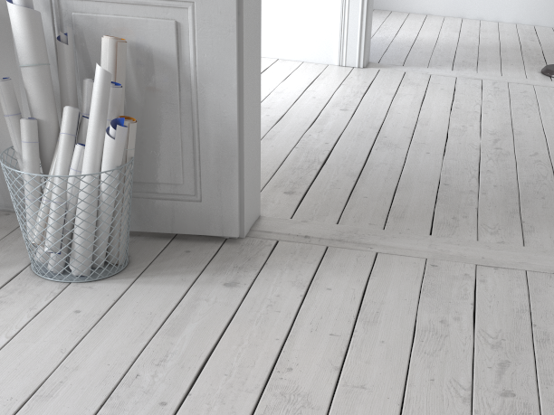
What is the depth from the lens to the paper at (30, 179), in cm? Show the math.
Edge pixels: (25, 118), (32, 241)
True size across the line of sight ≈ 36.9 cm
Apparent size = sqrt((32 - 25)^2 + (241 - 118)^2) = 123 px
Focal length ≈ 800 px
Depth = focal length * true size / apparent size = 800 * 36.9 / 123 = 240.0 cm
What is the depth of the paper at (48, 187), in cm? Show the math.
Edge pixels: (59, 143), (33, 246)
True size across the line of sight ≈ 32.1 cm
Apparent size = sqrt((59 - 33)^2 + (246 - 143)^2) = 106 px
Depth = focal length * true size / apparent size = 800 * 32.1 / 106 = 242.3 cm
